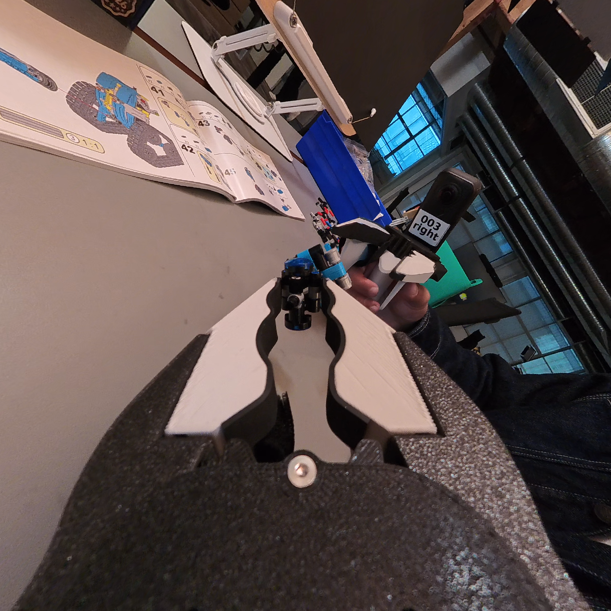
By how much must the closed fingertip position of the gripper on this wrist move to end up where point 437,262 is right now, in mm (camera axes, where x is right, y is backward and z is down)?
(141, -122, -32)

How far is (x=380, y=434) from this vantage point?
0.209ft

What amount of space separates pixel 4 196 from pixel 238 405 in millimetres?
146

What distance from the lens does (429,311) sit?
0.374 metres

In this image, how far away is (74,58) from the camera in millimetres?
181

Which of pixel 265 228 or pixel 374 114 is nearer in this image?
pixel 265 228

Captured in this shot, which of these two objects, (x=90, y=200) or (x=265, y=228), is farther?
(x=265, y=228)

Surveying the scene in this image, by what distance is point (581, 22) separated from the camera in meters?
0.595

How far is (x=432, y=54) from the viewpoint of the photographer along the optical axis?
0.522 meters

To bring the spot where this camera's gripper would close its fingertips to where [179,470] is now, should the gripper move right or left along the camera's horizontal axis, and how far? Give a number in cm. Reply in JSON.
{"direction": "left", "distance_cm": 2.7}

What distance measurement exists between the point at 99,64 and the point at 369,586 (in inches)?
12.75

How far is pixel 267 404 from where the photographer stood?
2.79 inches

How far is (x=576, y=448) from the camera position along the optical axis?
285 mm

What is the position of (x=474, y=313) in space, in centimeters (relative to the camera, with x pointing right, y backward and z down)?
(73.2, -111.2, 3.4)

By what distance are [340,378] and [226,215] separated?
0.225 metres

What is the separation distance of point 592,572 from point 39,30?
557 mm

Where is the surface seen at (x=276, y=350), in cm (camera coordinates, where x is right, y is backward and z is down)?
(-2.5, -21.8, 3.8)

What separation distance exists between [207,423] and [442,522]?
0.053 m

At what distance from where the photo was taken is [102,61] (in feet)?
0.656

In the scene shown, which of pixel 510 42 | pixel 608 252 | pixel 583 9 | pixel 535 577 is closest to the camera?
pixel 535 577

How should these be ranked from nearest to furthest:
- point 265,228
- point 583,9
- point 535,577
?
point 535,577 → point 265,228 → point 583,9

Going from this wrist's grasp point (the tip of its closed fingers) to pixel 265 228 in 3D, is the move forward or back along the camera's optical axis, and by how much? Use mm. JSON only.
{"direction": "forward", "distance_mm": 154}

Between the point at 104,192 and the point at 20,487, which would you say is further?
the point at 104,192

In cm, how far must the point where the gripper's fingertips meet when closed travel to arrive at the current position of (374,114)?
55.1

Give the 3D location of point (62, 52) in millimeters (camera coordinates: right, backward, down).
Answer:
(-166, -175, -173)

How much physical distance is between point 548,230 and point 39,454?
620.0cm

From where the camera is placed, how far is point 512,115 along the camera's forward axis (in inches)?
161.89
